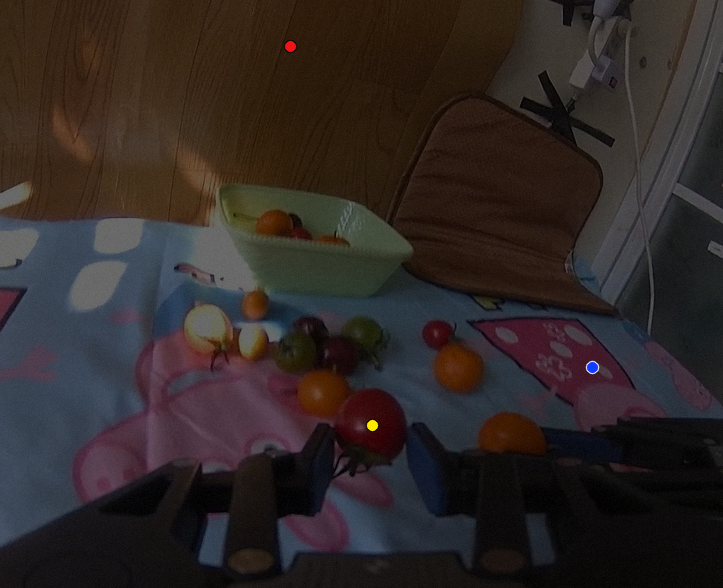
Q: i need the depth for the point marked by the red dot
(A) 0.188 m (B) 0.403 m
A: (B)
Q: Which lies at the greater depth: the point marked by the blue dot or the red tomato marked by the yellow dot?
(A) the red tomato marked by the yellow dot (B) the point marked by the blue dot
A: (B)
